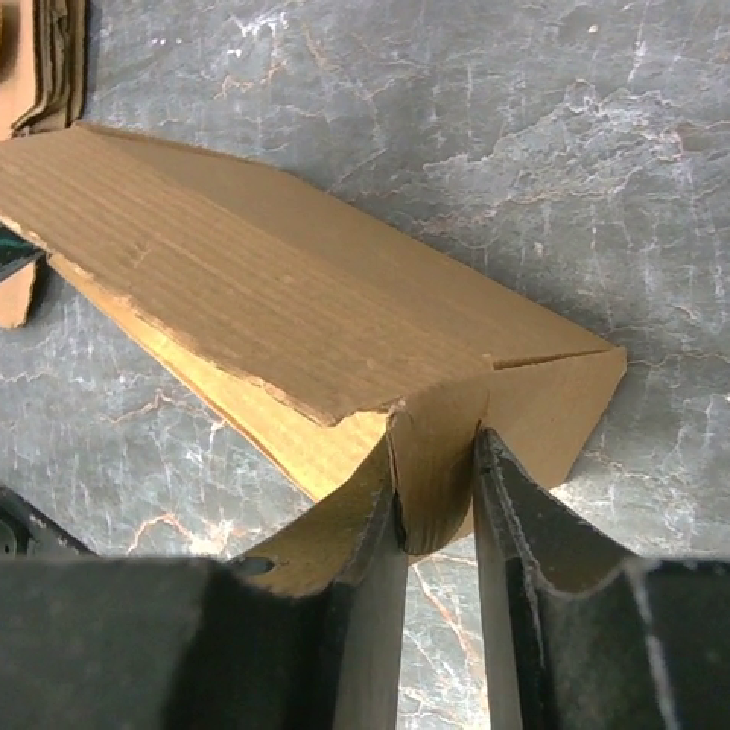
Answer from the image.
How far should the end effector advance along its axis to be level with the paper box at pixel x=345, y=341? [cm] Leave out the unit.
1.3
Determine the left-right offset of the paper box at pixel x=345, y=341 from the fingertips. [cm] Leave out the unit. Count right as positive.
-2.1
